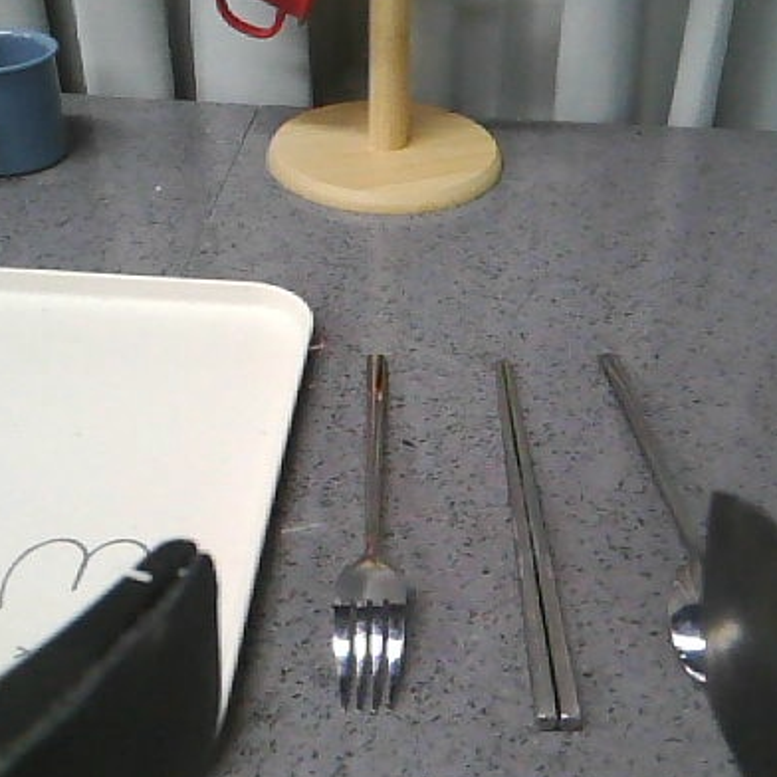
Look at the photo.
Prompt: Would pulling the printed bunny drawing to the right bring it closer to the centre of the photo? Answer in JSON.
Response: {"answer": "yes"}

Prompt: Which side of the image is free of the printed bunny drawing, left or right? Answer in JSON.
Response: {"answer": "right"}

